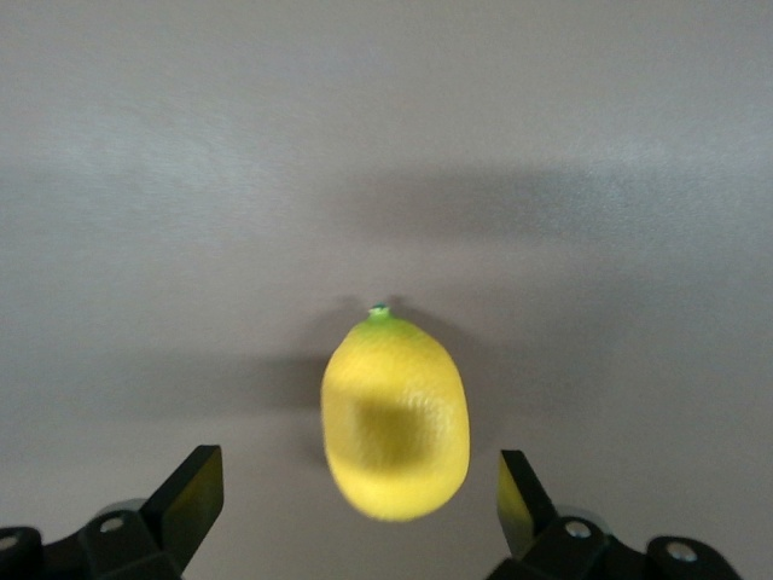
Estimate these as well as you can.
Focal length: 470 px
1. Work out how long the fruit @ (396, 418) is. (in centimetres)
Approximately 9.1 centimetres
2. How wide is the fruit @ (396, 418) where the fingers would close on it, in centimetres?
Approximately 6.1 centimetres
3. So how far away from us is the fruit @ (396, 418) in this picture, in centimetres?
Approximately 18.2 centimetres
